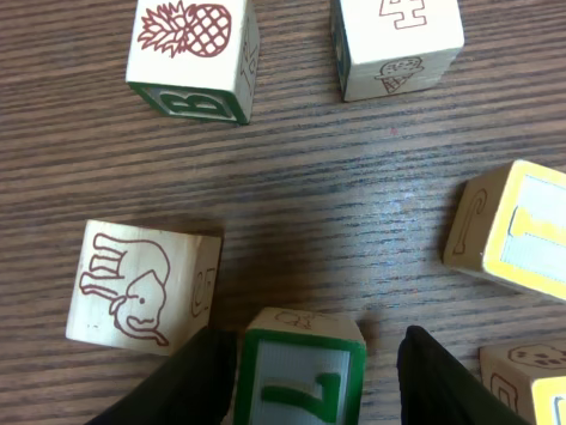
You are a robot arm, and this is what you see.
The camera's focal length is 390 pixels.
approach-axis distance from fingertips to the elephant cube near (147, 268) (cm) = 1.0
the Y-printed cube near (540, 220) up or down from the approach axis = up
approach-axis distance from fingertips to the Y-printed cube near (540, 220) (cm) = 1.3
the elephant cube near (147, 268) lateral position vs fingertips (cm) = left 3.9
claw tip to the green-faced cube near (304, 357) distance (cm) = 0.7
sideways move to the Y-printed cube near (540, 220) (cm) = right 5.9
